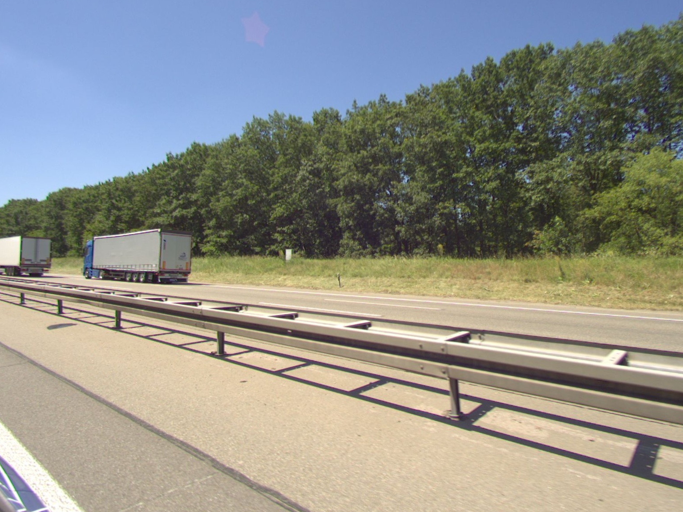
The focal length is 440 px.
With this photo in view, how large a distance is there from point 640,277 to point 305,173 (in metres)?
38.4

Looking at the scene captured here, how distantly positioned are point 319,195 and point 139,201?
1700 inches

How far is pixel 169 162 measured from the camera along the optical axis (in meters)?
75.1

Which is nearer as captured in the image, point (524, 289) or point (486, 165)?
point (524, 289)

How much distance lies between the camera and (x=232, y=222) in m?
69.2

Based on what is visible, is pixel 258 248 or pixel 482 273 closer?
pixel 482 273

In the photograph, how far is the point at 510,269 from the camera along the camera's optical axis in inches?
1017

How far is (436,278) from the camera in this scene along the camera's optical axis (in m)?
27.7

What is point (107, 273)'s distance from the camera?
40271 millimetres

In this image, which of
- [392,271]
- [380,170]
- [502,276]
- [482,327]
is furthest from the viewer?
[380,170]

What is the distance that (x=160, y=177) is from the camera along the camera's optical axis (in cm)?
7595

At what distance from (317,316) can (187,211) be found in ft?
205

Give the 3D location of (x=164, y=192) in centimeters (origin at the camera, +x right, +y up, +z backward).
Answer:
(-3160, 1107, -8026)

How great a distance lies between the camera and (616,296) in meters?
20.0

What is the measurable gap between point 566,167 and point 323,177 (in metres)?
27.3

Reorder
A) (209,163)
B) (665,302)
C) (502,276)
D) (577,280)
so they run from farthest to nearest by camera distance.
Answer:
1. (209,163)
2. (502,276)
3. (577,280)
4. (665,302)

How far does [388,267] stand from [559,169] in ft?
59.0

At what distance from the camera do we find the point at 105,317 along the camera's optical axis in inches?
455

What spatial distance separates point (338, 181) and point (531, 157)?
23.1m

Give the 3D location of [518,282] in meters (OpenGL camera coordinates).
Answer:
(9.67, -1.39, -24.05)

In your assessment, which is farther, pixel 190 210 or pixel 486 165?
pixel 190 210

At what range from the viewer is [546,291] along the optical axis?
22.4 meters

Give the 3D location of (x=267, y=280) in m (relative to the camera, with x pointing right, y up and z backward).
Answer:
(-6.22, -2.00, -37.71)
